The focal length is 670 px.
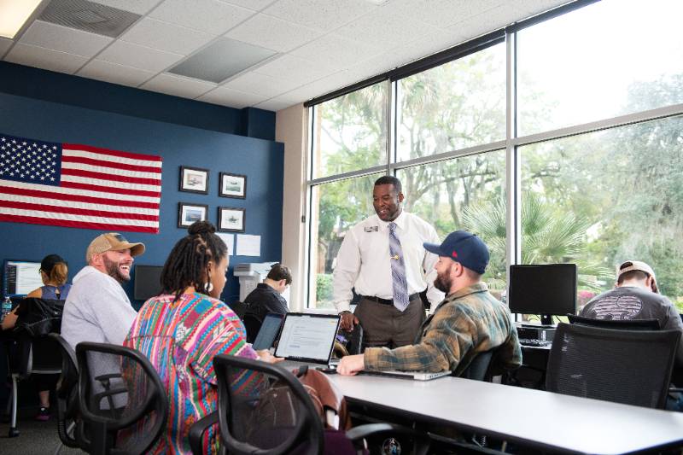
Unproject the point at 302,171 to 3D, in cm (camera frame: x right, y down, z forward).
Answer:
(-44, -64, 754)

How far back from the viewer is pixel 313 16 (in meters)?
5.07

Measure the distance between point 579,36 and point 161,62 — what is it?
372 cm

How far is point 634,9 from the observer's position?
179 inches

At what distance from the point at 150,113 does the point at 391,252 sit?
13.9ft

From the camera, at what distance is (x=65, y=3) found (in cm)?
498

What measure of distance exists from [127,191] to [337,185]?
216 centimetres

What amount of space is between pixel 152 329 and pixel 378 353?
2.65 feet

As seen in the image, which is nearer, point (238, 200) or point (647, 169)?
point (647, 169)

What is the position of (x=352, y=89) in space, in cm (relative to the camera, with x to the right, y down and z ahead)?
(11, -143, 688)

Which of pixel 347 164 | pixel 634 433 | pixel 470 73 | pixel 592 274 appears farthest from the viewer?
pixel 347 164

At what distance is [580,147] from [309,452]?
12.8 ft

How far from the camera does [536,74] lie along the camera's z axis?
5094 mm

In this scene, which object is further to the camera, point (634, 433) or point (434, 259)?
point (434, 259)

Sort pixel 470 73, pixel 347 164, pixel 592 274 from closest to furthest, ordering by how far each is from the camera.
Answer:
1. pixel 592 274
2. pixel 470 73
3. pixel 347 164

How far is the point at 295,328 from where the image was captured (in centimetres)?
304

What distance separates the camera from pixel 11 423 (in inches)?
187

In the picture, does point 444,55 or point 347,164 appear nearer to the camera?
point 444,55

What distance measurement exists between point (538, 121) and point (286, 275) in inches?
89.3

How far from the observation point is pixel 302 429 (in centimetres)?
152

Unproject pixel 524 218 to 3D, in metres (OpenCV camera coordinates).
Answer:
(1.42, -0.07, 5.16)

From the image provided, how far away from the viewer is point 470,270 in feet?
8.45

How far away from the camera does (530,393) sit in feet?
7.01
